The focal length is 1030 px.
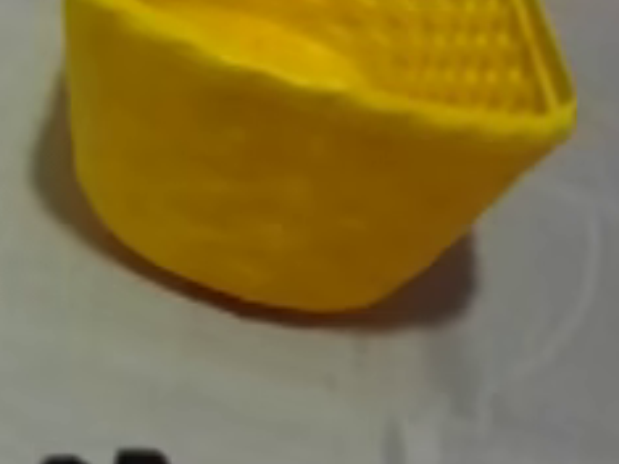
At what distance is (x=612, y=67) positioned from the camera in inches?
25.01

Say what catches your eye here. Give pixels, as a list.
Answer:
- basket (314, 61)

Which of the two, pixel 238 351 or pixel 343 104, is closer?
pixel 343 104

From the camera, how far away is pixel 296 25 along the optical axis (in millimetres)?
500

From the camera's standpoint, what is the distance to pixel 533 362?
1.336 feet

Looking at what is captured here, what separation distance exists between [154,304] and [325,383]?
0.066m

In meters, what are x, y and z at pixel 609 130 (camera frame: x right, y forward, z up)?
(0.173, 0.570, 0.059)

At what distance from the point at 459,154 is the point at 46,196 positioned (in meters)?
0.157

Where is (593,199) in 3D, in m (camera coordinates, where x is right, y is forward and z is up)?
(0.147, 0.513, 0.018)

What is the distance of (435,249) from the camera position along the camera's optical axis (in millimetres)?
361

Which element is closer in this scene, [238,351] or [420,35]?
[238,351]

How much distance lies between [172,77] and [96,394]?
104 mm

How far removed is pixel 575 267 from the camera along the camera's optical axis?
0.464 metres

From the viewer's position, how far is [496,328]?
413 mm

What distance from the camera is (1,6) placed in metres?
0.453

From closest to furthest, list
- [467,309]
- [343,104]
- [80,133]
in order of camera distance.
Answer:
[343,104], [80,133], [467,309]

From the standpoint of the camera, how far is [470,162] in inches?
12.48

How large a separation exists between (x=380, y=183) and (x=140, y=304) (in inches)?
3.81
